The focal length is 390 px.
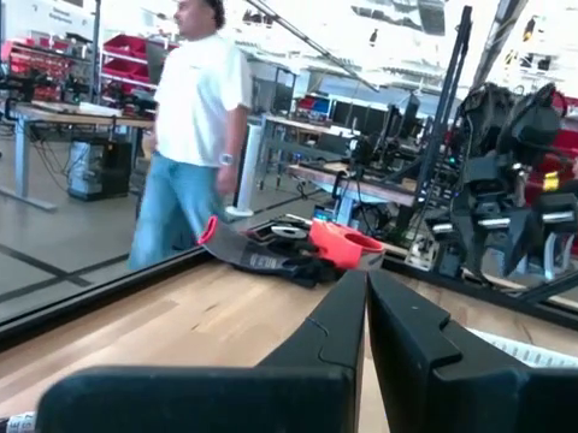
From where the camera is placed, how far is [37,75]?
342.7cm

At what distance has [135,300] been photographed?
49.0cm

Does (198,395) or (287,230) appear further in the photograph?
(287,230)

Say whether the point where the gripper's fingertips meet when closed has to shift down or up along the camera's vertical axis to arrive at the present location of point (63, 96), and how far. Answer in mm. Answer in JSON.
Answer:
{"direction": "up", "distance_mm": 1113}

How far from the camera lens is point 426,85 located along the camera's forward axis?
14.473 feet

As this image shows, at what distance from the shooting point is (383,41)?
14.523ft

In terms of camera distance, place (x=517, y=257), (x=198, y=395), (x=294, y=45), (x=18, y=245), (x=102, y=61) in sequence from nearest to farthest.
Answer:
(x=198, y=395), (x=517, y=257), (x=18, y=245), (x=102, y=61), (x=294, y=45)

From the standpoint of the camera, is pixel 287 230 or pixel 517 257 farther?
pixel 287 230

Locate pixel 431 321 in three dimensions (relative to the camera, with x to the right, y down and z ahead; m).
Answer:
(0.026, 0.019, 0.070)

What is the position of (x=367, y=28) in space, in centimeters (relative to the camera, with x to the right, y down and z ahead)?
(91.3, -217.3, 443.0)

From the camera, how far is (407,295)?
0.271 ft

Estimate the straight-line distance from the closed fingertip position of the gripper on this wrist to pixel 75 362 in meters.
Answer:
0.354

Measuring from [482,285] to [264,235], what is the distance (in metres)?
0.415

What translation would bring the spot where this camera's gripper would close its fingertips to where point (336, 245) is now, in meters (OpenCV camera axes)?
(0.065, 0.033, 0.584)

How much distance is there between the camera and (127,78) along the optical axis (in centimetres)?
430.3

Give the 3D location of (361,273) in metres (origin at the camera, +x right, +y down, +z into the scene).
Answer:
(0.019, 0.015, 0.100)

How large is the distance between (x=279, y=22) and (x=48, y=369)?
492.7 centimetres

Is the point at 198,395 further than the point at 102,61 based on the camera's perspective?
No

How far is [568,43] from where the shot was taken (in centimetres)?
385.7

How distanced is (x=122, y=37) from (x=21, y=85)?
55.76 inches

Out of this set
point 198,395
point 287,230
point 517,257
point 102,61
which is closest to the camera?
point 198,395

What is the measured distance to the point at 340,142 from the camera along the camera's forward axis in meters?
3.280

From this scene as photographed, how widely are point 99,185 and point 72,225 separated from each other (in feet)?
2.477

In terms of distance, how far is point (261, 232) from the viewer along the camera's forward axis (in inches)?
29.35

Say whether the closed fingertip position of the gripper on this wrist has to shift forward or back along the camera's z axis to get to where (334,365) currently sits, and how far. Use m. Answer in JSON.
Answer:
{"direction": "back", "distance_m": 0.052}

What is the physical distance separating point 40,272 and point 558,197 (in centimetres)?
261.9

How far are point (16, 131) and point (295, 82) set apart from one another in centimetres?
278.5
